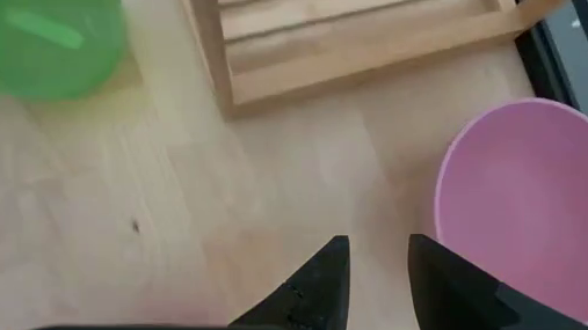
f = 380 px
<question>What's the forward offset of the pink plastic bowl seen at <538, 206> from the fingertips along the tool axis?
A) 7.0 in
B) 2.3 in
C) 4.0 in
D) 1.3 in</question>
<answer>A)</answer>
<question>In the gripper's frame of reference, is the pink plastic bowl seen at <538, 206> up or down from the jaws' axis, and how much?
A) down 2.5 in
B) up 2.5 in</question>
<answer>A)</answer>
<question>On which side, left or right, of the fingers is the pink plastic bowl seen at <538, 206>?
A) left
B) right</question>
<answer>B)</answer>
